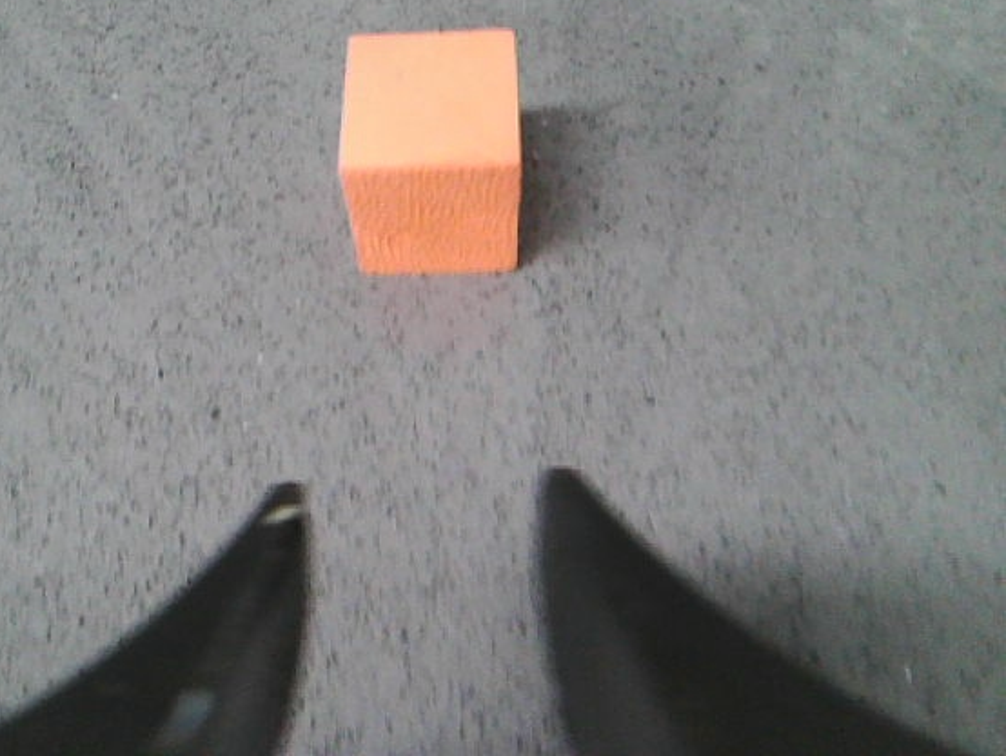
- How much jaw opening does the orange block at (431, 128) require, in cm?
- Around 5.8 cm across.
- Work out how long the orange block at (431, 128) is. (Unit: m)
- It's about 0.085 m long.
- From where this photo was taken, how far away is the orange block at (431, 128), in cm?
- The orange block at (431, 128) sits about 29.5 cm away.
